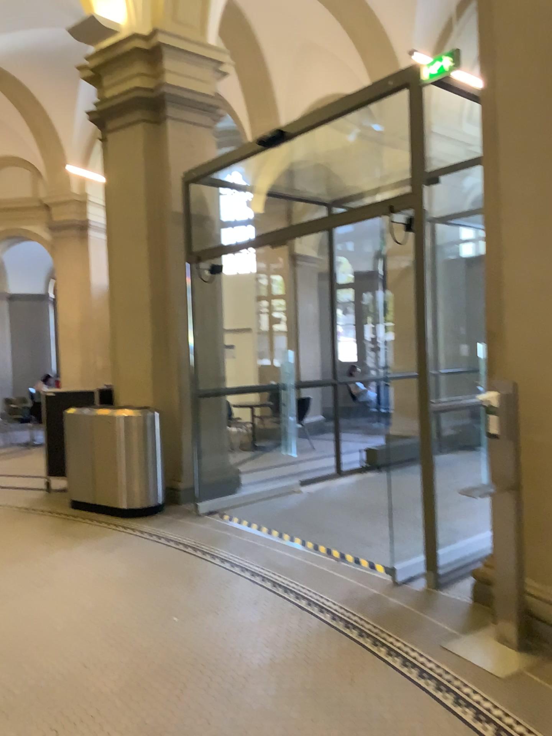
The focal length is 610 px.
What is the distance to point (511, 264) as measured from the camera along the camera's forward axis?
328 centimetres

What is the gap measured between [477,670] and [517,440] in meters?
1.11

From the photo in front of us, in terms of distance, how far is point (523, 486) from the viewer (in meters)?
3.03

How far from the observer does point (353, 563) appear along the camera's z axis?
14.6 ft

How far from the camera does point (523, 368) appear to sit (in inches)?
128

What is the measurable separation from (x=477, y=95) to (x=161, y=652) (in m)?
3.65

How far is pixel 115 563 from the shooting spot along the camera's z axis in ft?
14.9

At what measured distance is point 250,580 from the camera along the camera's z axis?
4.18 meters

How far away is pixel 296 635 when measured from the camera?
11.0ft

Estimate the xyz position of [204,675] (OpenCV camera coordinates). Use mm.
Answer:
(-340, 1517, 2943)

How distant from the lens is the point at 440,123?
385 cm

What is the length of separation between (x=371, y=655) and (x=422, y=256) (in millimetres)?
2291

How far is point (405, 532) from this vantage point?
4988 mm

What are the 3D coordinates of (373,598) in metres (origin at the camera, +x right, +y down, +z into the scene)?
(0.62, 1.48, 3.82)

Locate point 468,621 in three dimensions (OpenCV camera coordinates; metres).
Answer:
(1.08, 1.45, 3.41)

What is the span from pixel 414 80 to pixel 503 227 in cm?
121

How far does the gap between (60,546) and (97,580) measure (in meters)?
0.86

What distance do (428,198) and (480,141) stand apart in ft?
1.42
